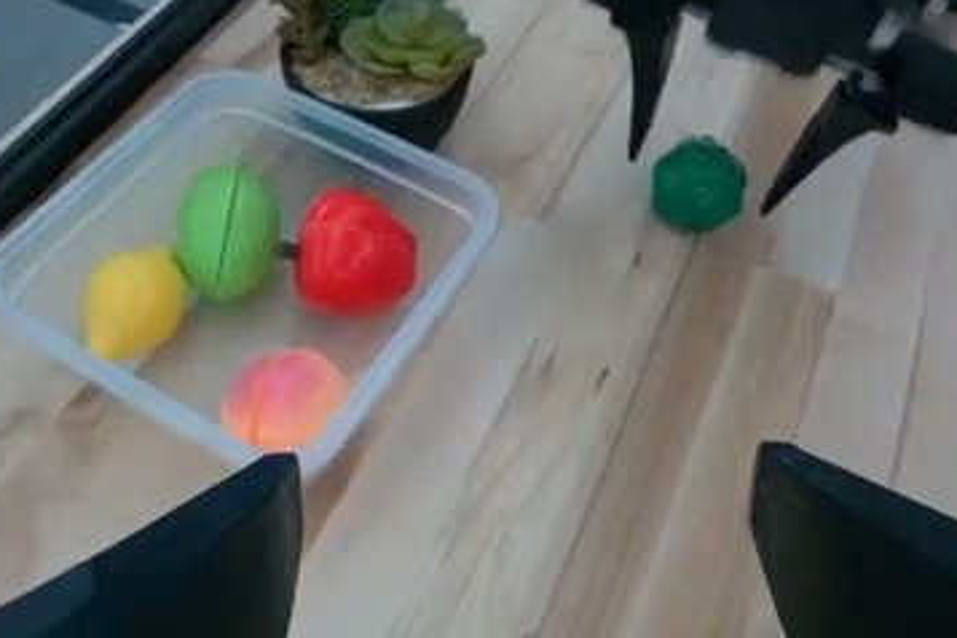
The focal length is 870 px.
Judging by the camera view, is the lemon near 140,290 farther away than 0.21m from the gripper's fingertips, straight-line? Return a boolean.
true

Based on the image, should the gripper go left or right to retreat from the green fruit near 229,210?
right

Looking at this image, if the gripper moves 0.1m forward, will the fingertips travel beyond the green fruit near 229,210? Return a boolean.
false

